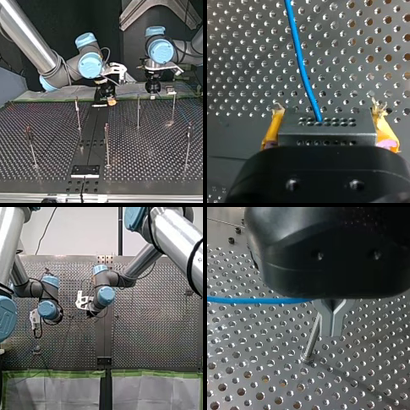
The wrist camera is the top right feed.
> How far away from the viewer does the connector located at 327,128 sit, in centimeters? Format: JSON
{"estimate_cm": 10.6}
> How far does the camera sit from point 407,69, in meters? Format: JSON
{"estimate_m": 0.268}
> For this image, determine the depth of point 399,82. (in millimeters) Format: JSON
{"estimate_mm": 274}
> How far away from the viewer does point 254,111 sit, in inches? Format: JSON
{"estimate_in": 14.3}
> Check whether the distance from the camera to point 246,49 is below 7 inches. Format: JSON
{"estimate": false}
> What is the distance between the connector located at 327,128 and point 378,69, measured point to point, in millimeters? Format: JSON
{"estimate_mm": 196}
